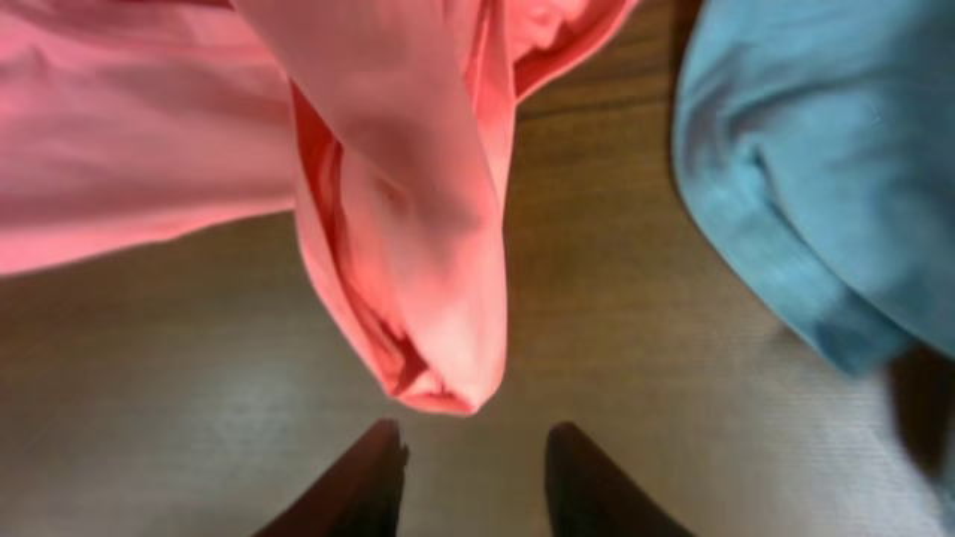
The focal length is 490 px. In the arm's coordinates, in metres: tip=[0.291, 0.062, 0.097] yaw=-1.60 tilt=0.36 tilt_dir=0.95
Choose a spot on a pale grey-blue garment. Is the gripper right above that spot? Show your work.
Pale grey-blue garment: at (813, 121)
Going straight down, the gripper lands at: (552, 297)
Error right in the picture ≈ 0.078 m
Error up in the picture ≈ 0.065 m
Picture right, in the arm's axes = (cos(yaw), sin(yaw)) = (cos(-1.60), sin(-1.60)) = (-0.029, -1.000)
Picture up, in the arm's axes = (-sin(yaw), cos(yaw)) = (1.000, -0.029)
Move = error right * picture right + error up * picture up = 0.078 * (-0.029, -1.000) + 0.065 * (1.000, -0.029) = (0.063, -0.080) m
Goal = tip + move = (0.291, 0.062) + (0.063, -0.080) = (0.354, -0.018) m
Length of the move = sqrt(0.063^2 + (-0.080)^2) = 0.102 m
Lined up (within 0.02 m)? 0.102 >= 0.02, so no
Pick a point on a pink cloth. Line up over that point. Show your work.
Pink cloth: at (164, 142)
Going straight down, the gripper lands at: (552, 297)
Error right in the picture ≈ -0.185 m
Error up in the picture ≈ 0.060 m
Picture right, in the arm's axes = (cos(yaw), sin(yaw)) = (cos(-1.60), sin(-1.60)) = (-0.029, -1.000)
Picture up, in the arm's axes = (-sin(yaw), cos(yaw)) = (1.000, -0.029)
Move = error right * picture right + error up * picture up = -0.185 * (-0.029, -1.000) + 0.060 * (1.000, -0.029) = (0.065, 0.183) m
Goal = tip + move = (0.291, 0.062) + (0.065, 0.183) = (0.356, 0.245) m
Length of the move = sqrt(0.065^2 + 0.183^2) = 0.194 m
Lined up already (within 0.02 m)? 0.194 >= 0.02, so no
